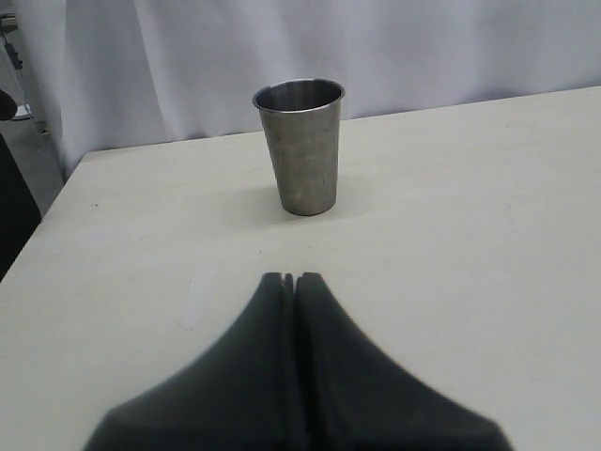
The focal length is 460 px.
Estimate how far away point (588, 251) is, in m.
0.39
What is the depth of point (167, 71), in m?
0.62
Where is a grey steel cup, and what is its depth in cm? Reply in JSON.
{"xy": [295, 146], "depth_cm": 43.4}
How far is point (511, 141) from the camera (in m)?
0.57
